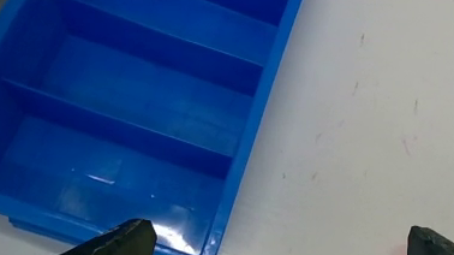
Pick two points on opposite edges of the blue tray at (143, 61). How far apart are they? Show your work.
True size: about 19.7 cm
Edges: (4, 4), (268, 94)
Size in the image = sqrt((268 - 4)^2 + (94 - 4)^2) = 279 px
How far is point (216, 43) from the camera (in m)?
0.445
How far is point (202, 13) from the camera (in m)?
0.450
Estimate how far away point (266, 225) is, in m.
0.409
